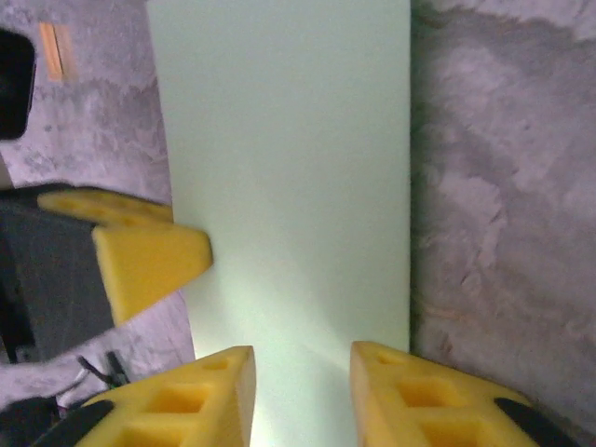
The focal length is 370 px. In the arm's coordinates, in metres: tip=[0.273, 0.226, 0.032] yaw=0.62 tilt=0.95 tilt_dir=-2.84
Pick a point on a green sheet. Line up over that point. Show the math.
Green sheet: at (286, 93)
Spot straight below the gripper: (338, 346)
Error right in the picture ≈ -0.015 m
Error up in the picture ≈ 0.068 m
Picture right, in the arm's axes = (cos(yaw), sin(yaw)) = (cos(0.62), sin(0.62)) = (0.814, 0.581)
Picture up, in the arm's axes = (-sin(yaw), cos(yaw)) = (-0.581, 0.814)
Move = error right × picture right + error up × picture up = -0.015 × (0.814, 0.581) + 0.068 × (-0.581, 0.814) = (-0.052, 0.047) m
Target = tip + move = (0.273, 0.226) + (-0.052, 0.047) = (0.221, 0.273) m
Length of the move = √((-0.052)² + 0.047²) = 0.070 m
Lined up before moving (within 0.02 m)? 0.070 ≥ 0.02, so no
